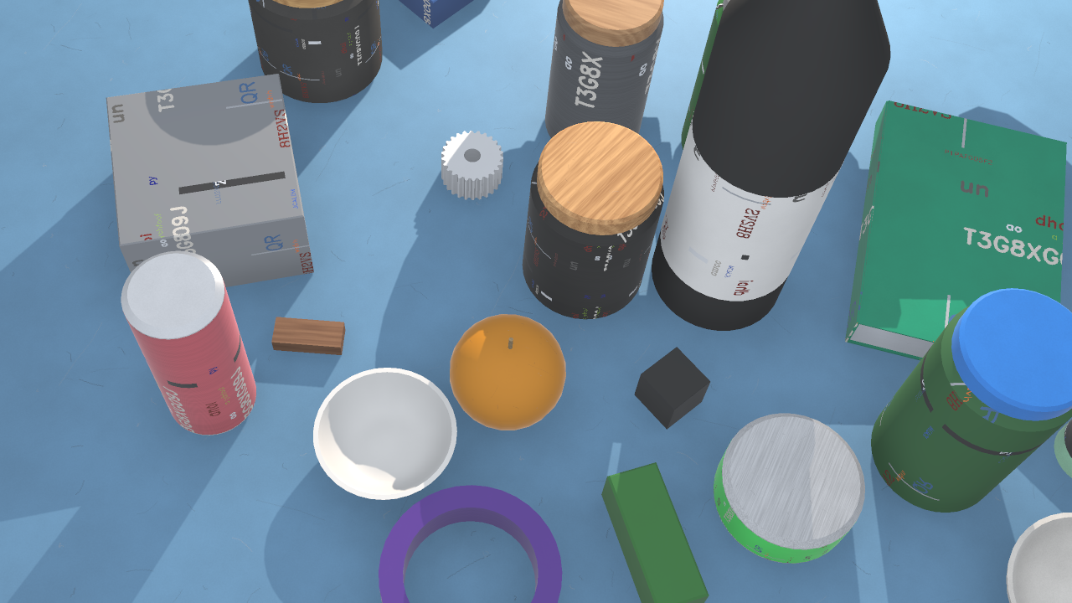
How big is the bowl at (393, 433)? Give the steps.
Real size ≈ 8.4 cm
Edge pixels: (313, 433), (456, 433)
Apparent size = 456 − 313 = 143 px
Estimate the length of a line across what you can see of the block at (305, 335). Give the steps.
Real size ≈ 4.5 cm
Edge pixels: (273, 333), (344, 338)
Apparent size = √((344 − 273)² + (338 − 333)²) = 71 px
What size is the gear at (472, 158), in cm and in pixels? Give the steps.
Real size ≈ 4.7 cm
Edge pixels: (472, 131), (472, 199)
Apparent size = 199 − 131 = 68 px
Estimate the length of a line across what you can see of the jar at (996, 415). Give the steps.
Real size ≈ 7.6 cm
Edge pixels: (930, 349), (1032, 451)
Apparent size = √((1032 − 930)² + (451 − 349)²) = 144 px
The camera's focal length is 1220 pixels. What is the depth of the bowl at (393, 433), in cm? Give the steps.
Distance from the camera = focal length × real size ÷ apparent size = 1220 × 8.4 ÷ 143 = 71.7 cm
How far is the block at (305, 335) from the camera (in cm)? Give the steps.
Distance from the camera = focal length × real size ÷ apparent size = 1220 × 4.5 ÷ 71 = 77.3 cm
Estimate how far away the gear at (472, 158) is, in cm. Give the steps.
Distance from the camera = focal length × real size ÷ apparent size = 1220 × 4.7 ÷ 68 = 84.3 cm
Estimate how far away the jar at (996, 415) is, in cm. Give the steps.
Distance from the camera = focal length × real size ÷ apparent size = 1220 × 7.6 ÷ 144 = 64.4 cm
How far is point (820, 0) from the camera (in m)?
0.570
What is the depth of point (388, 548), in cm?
69.0
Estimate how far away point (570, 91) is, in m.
0.801
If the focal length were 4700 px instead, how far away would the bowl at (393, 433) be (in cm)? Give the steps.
Distance from the camera = focal length × real size ÷ apparent size = 4700 × 8.4 ÷ 143 = 276.1 cm
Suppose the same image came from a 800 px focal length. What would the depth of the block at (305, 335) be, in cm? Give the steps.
Distance from the camera = focal length × real size ÷ apparent size = 800 × 4.5 ÷ 71 = 50.7 cm
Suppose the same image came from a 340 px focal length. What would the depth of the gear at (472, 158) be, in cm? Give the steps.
Distance from the camera = focal length × real size ÷ apparent size = 340 × 4.7 ÷ 68 = 23.5 cm
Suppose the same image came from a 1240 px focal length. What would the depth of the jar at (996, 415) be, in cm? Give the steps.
Distance from the camera = focal length × real size ÷ apparent size = 1240 × 7.6 ÷ 144 = 65.4 cm
